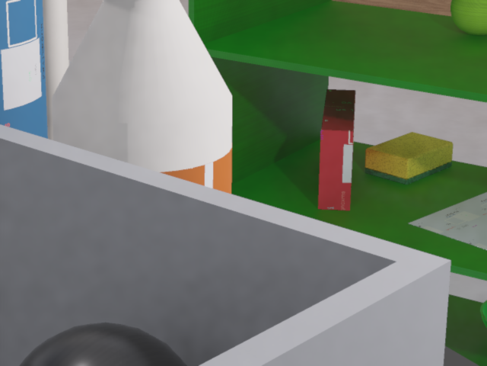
<question>Guess how far the spot at pixel (84, 97) is from the lens. No need to be exact.</question>
<answer>43cm</answer>
<question>Which has the lower depth value, the spot at pixel (125, 288) or the spot at pixel (254, 162)?</question>
<answer>the spot at pixel (125, 288)</answer>
<question>What distance separates the spot at pixel (203, 29) from the camera? No need to be exact.</question>
<answer>138cm</answer>
<question>I want to know how far the spot at pixel (22, 264) is from the camera. No need to be exact.</question>
<answer>42cm</answer>
